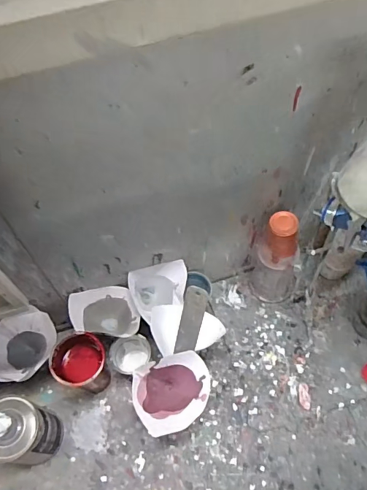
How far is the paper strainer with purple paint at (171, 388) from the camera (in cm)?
64.8
